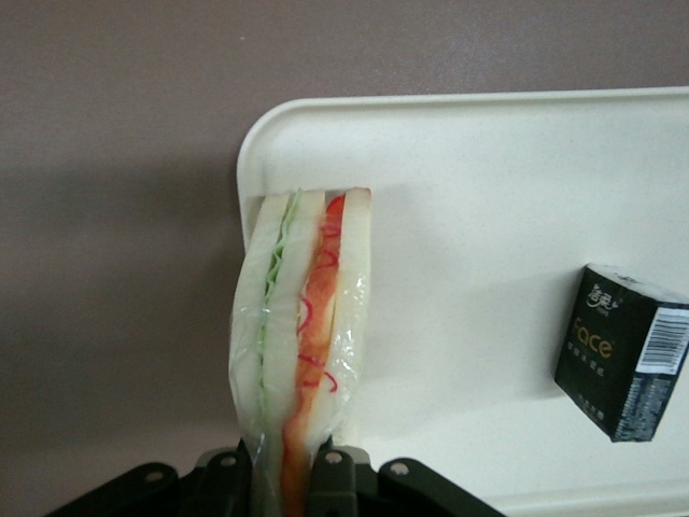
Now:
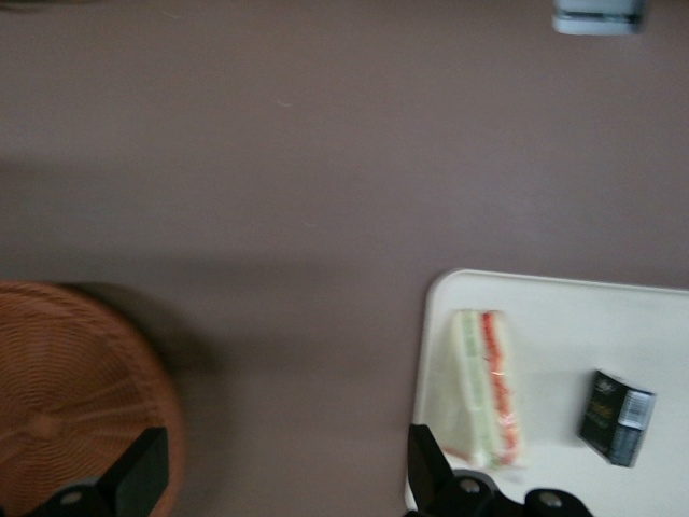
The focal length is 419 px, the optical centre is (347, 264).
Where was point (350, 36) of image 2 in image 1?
out of view
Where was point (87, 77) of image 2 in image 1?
out of view
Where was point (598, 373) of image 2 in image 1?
[585, 272]
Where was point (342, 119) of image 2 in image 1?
out of view
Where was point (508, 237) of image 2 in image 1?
[384, 12]
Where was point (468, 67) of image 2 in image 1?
out of view
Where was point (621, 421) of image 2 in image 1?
[637, 366]
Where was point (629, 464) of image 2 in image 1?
[649, 437]
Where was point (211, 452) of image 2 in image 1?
out of view
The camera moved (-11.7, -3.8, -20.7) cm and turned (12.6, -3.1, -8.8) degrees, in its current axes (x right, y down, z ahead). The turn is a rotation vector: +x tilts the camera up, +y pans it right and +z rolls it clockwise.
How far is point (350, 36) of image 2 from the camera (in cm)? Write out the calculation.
Same point in image 1: out of view, so can't triangulate
Estimated depth ≈ 39.6 cm
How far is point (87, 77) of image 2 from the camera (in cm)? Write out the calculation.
Same point in image 1: out of view, so can't triangulate
Estimated depth ≈ 40.0 cm
